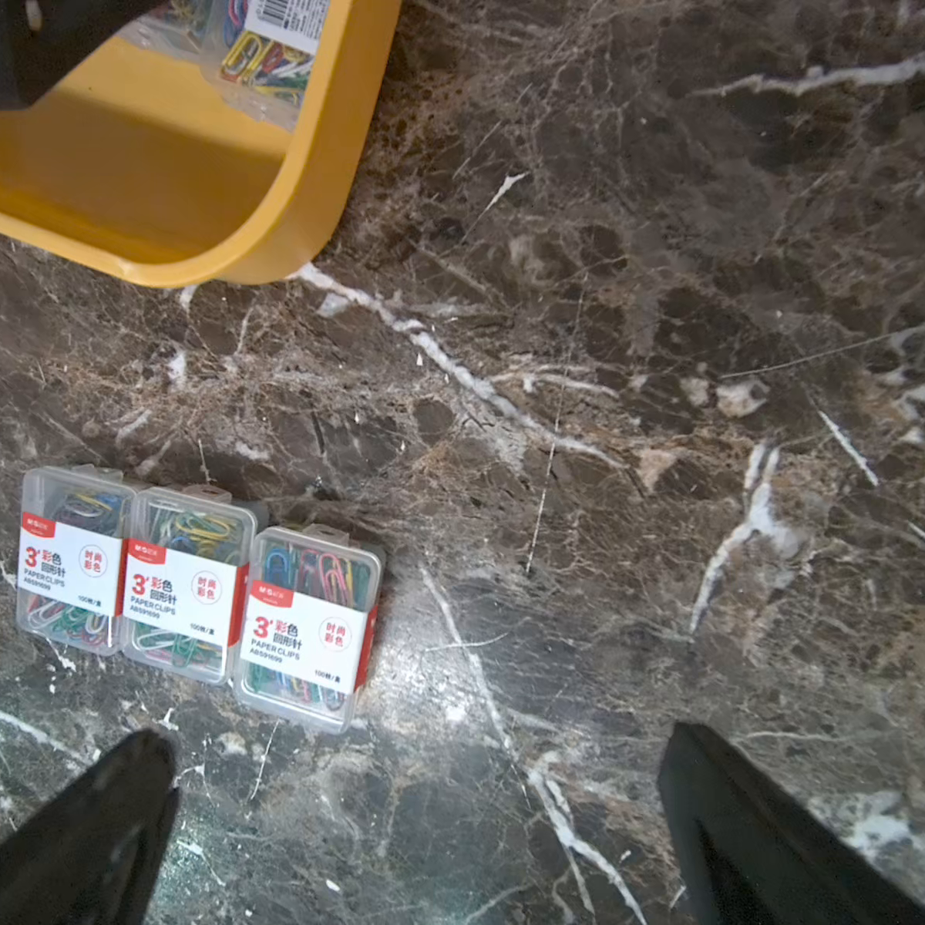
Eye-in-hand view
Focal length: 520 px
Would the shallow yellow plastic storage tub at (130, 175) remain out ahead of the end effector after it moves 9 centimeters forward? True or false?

True

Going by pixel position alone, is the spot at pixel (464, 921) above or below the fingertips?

Below

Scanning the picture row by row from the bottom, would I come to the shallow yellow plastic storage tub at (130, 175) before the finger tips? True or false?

False

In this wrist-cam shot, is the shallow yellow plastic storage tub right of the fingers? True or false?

False

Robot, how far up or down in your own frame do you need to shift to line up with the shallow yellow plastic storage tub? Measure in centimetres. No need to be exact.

9 up

